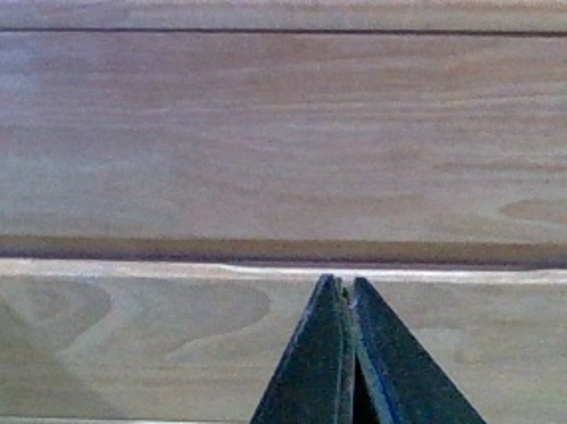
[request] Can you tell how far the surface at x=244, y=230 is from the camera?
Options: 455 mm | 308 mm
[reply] 455 mm
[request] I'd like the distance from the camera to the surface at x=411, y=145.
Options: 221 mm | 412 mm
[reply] 412 mm
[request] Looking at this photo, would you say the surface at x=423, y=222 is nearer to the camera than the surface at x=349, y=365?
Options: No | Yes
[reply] No
